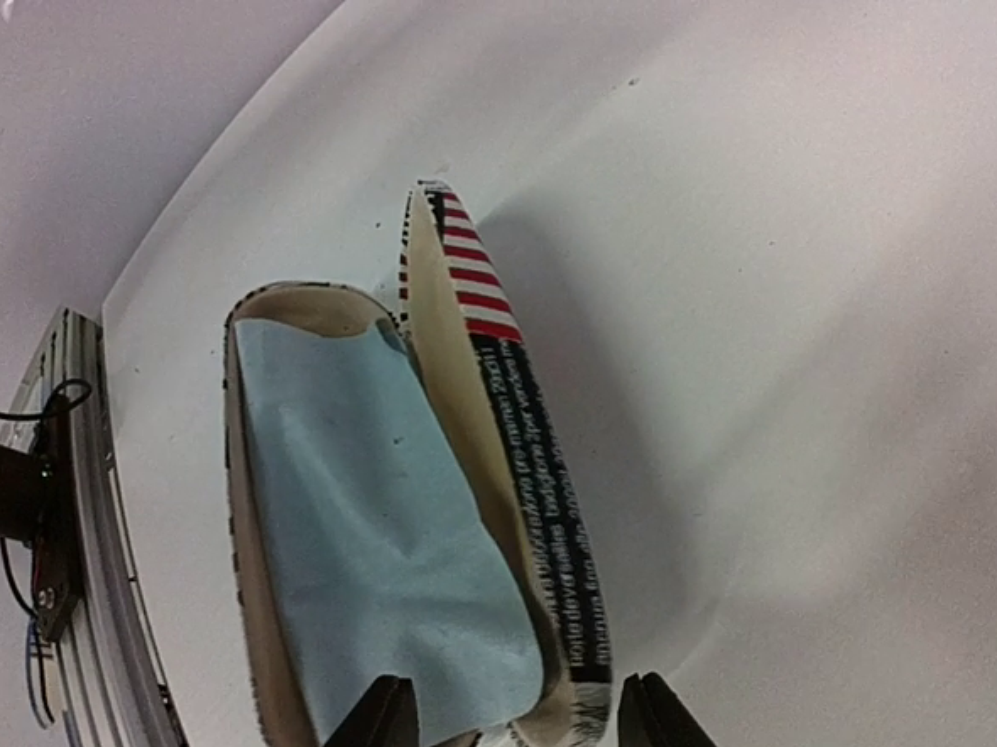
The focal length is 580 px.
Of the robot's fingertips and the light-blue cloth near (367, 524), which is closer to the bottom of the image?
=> the robot's fingertips
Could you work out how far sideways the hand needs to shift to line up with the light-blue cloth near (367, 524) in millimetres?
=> left 40
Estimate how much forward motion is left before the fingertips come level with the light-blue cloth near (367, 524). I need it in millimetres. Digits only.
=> 58
